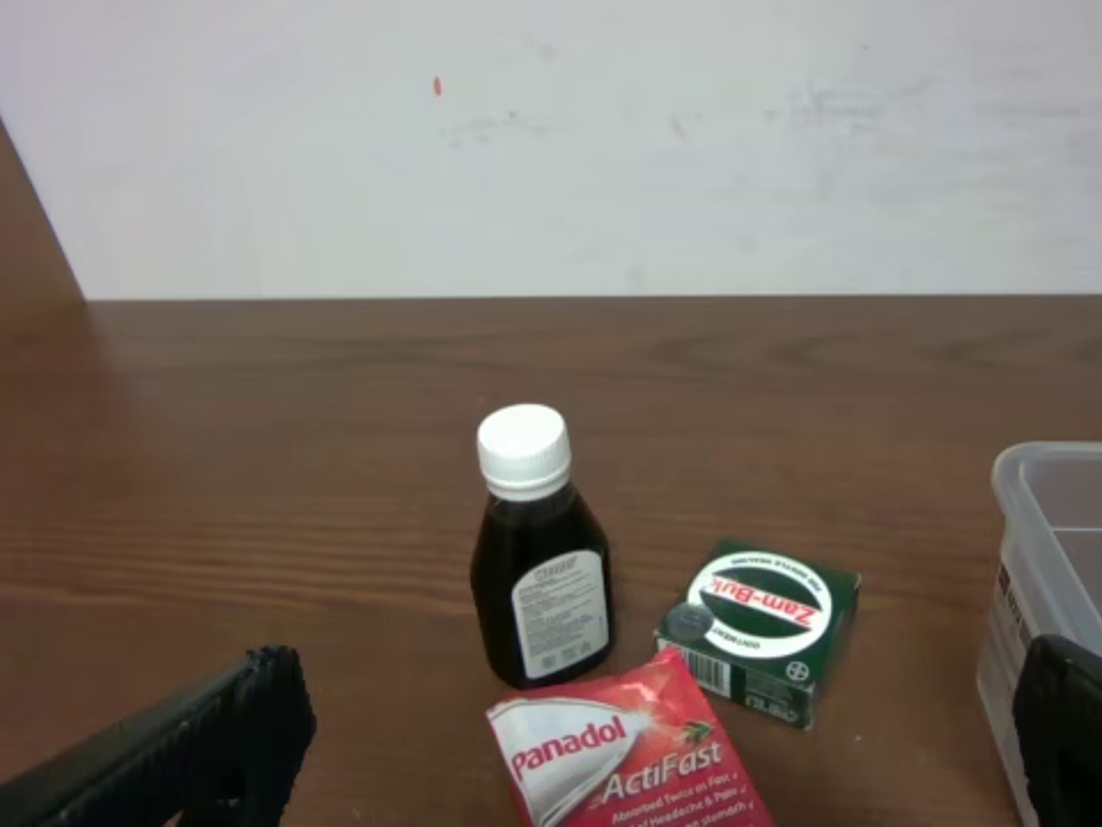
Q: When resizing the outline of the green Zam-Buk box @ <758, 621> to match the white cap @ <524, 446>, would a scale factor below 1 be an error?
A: No.
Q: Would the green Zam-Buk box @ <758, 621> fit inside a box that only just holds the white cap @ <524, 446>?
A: No.
